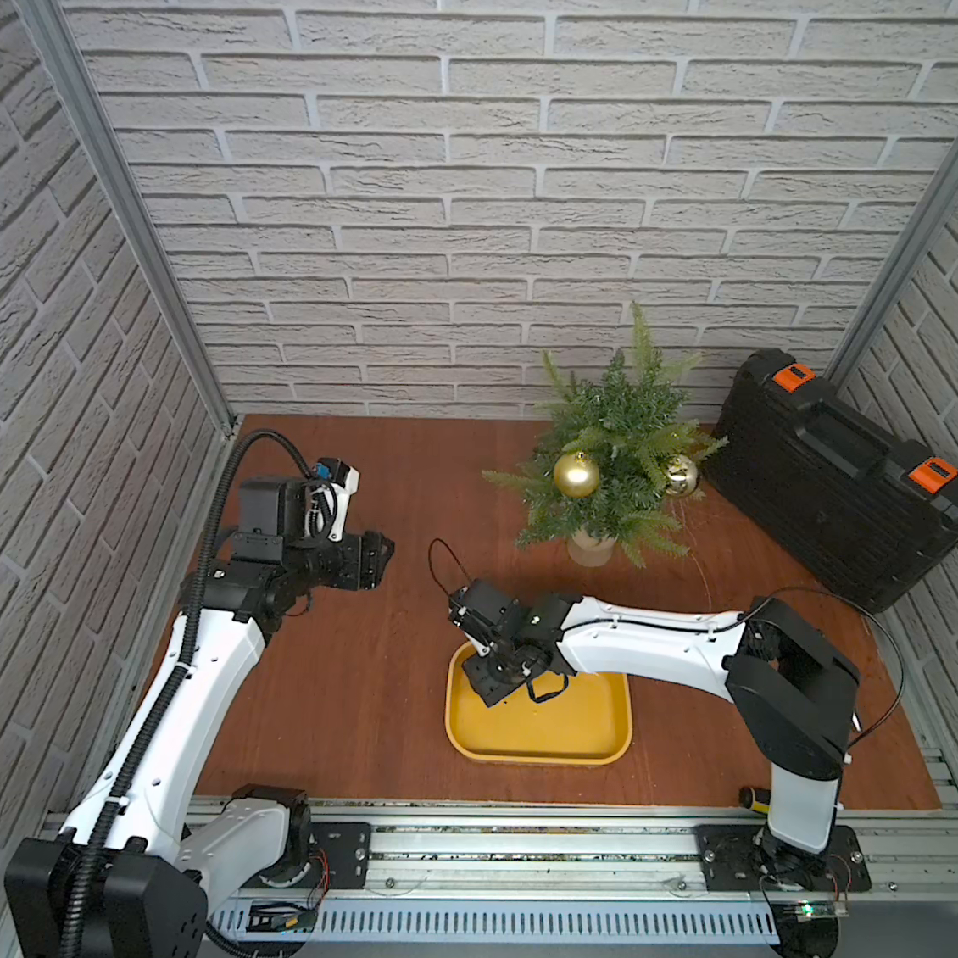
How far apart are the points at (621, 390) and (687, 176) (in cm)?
37.0
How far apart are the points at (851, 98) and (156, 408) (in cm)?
112.5
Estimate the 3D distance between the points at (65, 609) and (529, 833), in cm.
66.9
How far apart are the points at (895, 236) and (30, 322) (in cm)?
122.9
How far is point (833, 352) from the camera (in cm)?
114.9
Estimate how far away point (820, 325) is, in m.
1.108
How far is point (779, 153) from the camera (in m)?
0.875
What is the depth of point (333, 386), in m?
1.210
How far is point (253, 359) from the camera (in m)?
1.160
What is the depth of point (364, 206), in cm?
93.5
